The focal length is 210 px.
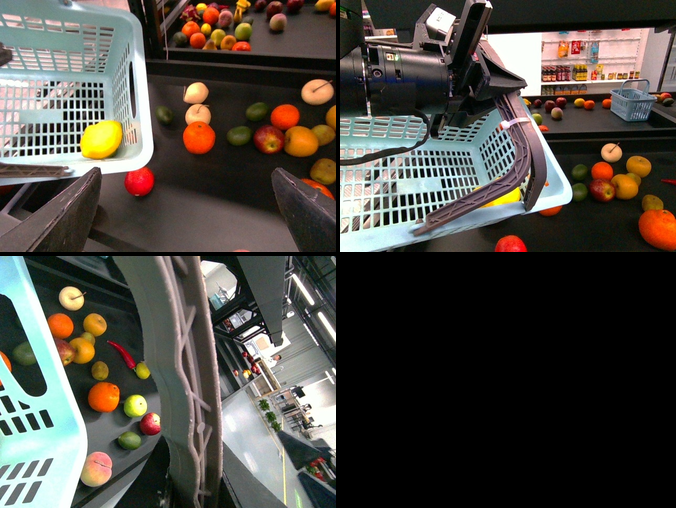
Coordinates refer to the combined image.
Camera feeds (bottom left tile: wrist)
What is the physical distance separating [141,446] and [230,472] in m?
0.683

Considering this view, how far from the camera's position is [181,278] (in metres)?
0.060

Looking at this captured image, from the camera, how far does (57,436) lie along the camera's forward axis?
235 mm

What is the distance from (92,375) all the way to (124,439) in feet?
0.776

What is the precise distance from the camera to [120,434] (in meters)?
0.661

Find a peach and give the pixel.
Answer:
[96,469]

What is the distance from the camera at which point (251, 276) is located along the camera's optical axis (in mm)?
543

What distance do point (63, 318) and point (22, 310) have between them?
0.479 meters

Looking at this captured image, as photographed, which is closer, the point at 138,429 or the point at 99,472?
the point at 99,472

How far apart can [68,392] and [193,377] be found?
194mm

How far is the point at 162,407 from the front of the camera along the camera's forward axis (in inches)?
2.64

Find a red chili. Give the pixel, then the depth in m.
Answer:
(123, 354), 0.868 m

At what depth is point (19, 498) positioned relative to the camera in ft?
0.653

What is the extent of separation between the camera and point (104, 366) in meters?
0.697

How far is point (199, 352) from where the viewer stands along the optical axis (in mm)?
64

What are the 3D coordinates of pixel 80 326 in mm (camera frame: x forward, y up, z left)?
(758, 211, 317)

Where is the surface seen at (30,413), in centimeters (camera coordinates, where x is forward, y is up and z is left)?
(23.4, -3.3, 15.4)

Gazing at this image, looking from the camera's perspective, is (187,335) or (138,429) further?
(138,429)

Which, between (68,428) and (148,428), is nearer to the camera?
(68,428)
